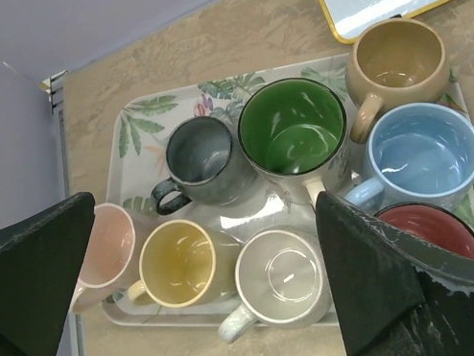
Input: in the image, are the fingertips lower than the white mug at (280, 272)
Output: No.
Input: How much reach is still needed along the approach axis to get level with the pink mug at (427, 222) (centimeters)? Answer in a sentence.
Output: Depth-wise, along the approach, the pink mug at (427, 222) lies in front of the fingers by 6.6 cm.
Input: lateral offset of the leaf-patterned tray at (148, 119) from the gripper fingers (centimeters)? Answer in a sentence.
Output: The side offset from the fingertips to the leaf-patterned tray at (148, 119) works out to 10.3 cm left.
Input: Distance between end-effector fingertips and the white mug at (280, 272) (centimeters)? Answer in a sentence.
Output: Right now, the white mug at (280, 272) is 29.4 cm from the gripper tips.
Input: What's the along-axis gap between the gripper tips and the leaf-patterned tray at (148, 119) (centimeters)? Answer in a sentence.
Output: The remaining forward travel before the fingers are even with the leaf-patterned tray at (148, 119) is 31.2 cm.
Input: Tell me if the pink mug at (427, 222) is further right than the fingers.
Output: yes
